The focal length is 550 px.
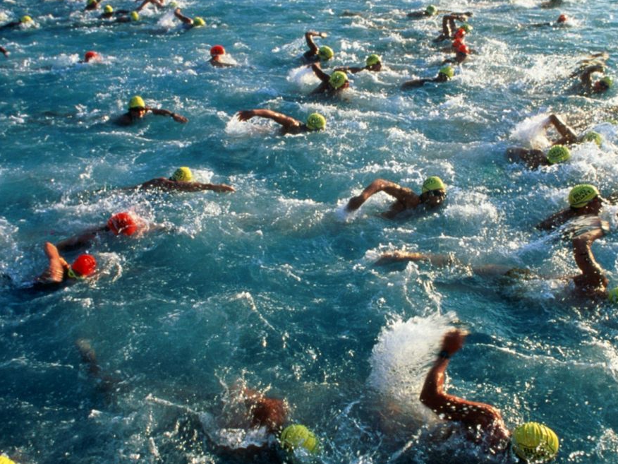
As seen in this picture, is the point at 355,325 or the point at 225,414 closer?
the point at 225,414

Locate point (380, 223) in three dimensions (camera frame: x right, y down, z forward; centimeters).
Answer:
(112, -13, 853)

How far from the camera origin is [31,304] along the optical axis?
24.0 feet

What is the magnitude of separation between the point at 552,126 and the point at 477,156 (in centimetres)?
200

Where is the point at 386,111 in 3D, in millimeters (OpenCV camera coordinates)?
(1770, -2737, 12440)

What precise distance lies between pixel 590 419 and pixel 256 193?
20.6 ft

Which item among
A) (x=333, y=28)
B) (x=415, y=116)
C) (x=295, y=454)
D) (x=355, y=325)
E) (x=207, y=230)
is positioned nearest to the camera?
(x=295, y=454)

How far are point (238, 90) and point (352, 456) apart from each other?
35.4ft

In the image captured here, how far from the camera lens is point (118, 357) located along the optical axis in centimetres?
645

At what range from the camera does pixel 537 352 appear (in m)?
6.02

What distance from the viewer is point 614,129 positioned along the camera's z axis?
10701mm

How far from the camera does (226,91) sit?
45.9 ft

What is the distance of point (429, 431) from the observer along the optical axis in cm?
523

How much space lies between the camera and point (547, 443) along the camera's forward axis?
15.3 ft

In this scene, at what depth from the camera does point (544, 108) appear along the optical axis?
12.0 m

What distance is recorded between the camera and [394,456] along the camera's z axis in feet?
16.6

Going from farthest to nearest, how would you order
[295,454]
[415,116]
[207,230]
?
[415,116] > [207,230] > [295,454]

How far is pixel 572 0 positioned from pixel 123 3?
18.6 metres

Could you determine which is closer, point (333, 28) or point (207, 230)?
point (207, 230)

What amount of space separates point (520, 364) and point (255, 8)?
19.8 m

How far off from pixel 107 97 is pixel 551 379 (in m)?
12.3

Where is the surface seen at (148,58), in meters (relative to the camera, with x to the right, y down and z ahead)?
(-4.81, -5.22, 16.77)

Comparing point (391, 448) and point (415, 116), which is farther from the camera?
point (415, 116)
